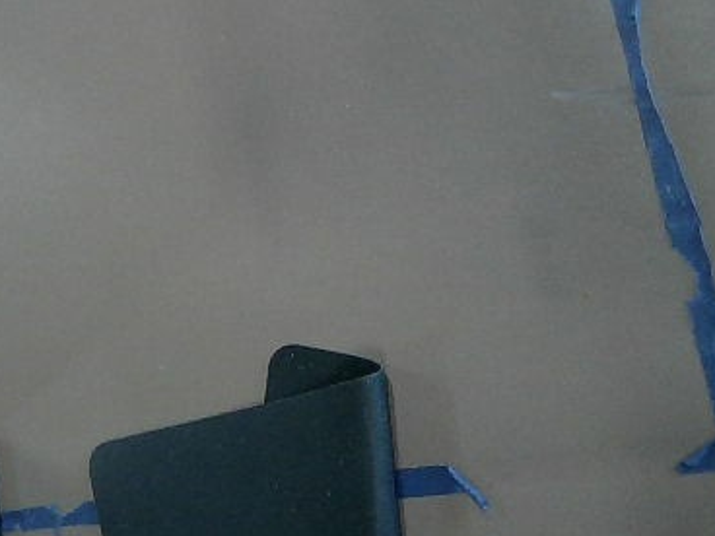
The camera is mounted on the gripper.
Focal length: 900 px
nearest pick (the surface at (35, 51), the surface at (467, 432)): The surface at (467, 432).
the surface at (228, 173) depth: 35.2 cm.
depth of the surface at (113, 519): 37.2 cm.
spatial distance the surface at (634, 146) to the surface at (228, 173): 15.1 cm.
